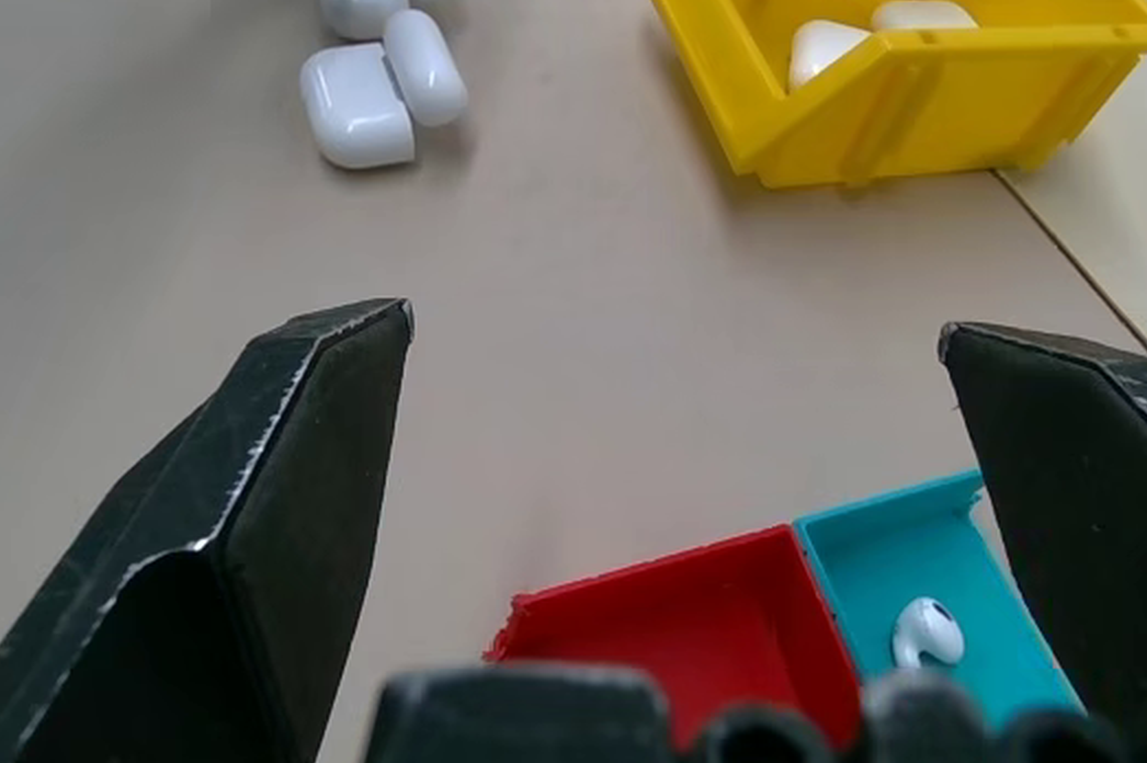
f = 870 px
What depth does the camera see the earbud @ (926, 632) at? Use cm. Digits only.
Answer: 21.2
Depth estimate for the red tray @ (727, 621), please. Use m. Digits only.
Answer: 0.214
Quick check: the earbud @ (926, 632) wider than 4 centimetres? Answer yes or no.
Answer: no
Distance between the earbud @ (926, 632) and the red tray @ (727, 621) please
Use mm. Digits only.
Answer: 49
